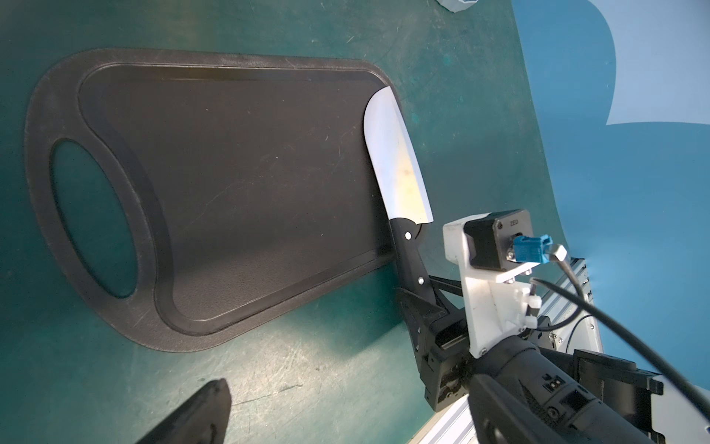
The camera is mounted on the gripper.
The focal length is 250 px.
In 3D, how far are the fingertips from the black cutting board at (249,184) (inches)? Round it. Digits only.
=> 7
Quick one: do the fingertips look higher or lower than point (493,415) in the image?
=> higher
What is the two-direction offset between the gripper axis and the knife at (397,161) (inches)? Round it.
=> 2 right, 1 up
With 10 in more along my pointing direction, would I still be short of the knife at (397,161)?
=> no
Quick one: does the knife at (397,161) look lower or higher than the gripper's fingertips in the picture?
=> higher
